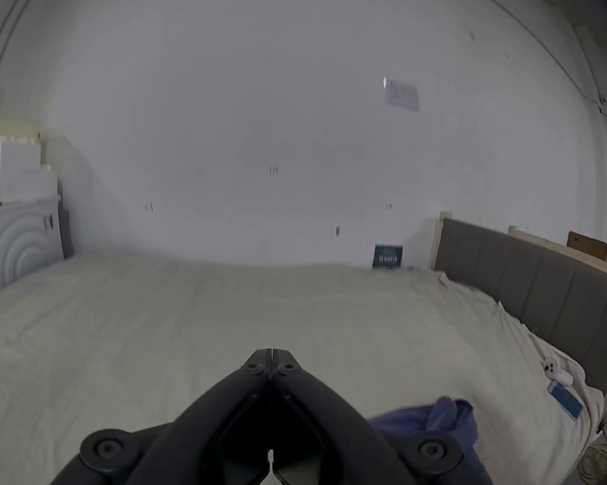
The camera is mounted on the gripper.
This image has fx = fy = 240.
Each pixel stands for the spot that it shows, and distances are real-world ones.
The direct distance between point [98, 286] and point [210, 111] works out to 92.6 centimeters.
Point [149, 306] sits 58.2 centimeters from the camera.
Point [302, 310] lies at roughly 70.1 centimeters from the camera.
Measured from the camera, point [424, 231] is 126.5 centimeters away.
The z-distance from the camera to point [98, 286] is 61.8 centimeters.
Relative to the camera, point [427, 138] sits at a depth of 114.9 centimeters.
